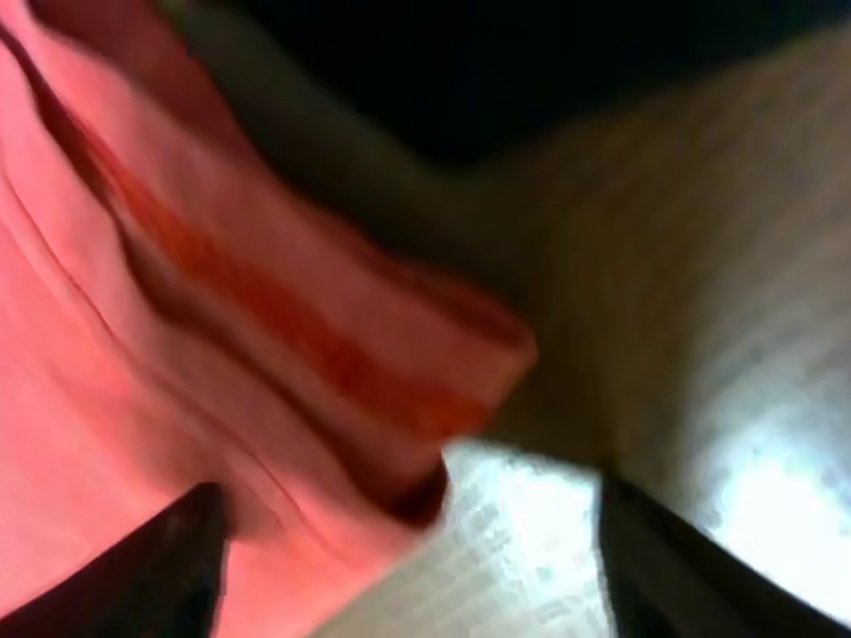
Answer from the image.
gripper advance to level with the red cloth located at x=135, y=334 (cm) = 1.9
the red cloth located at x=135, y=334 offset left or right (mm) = 48 to the left
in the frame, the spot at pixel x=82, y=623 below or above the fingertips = below
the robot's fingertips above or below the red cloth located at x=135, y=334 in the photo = below
